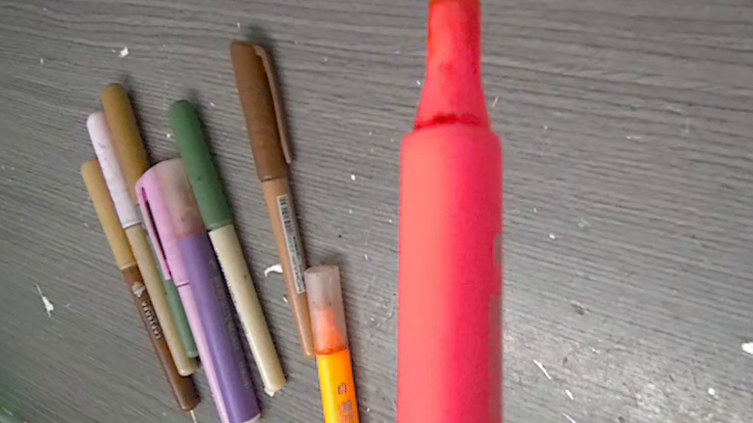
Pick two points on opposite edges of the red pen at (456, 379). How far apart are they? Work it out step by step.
Physical span ≈ 1.4 cm
Edge pixels: (398, 379), (501, 379)
Apparent span = 501 − 398 = 103 px
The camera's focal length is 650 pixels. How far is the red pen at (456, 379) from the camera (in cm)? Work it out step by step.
Depth = focal length × physical span / apparent span = 650 × 1.4 / 103 = 8.8 cm
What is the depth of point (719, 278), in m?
0.218
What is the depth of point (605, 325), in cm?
24.2
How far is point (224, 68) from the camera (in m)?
0.312
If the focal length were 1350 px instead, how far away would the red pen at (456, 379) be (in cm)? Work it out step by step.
Depth = focal length × physical span / apparent span = 1350 × 1.4 / 103 = 18.3 cm
